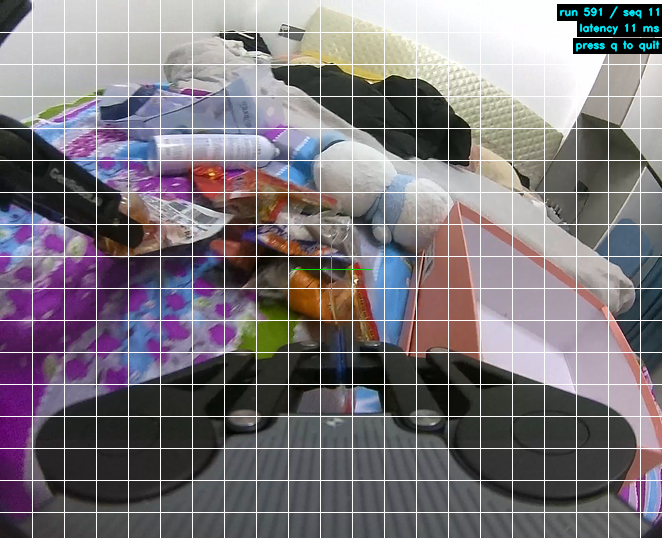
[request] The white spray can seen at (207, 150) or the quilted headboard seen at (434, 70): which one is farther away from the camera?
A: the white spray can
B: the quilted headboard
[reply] B
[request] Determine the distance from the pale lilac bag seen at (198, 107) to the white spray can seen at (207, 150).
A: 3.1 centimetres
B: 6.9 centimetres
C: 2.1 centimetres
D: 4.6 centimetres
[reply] B
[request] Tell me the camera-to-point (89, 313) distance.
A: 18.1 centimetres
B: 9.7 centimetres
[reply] A
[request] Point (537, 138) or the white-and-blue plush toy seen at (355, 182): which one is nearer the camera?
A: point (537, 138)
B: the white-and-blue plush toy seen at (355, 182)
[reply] B
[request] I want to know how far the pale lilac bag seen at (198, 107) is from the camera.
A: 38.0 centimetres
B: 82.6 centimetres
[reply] A
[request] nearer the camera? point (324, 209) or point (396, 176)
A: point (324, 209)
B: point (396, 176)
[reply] A
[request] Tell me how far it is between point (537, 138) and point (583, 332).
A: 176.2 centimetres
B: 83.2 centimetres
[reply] A
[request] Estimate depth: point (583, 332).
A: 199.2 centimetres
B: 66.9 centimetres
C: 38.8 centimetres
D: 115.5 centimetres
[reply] C
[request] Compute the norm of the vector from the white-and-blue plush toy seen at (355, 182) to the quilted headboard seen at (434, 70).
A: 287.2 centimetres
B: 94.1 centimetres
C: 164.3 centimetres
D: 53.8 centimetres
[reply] C
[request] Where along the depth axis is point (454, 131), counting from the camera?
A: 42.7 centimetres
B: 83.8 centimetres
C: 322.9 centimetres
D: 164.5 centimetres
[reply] B
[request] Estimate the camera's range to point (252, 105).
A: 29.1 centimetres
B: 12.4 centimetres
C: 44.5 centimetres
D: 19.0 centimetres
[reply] C
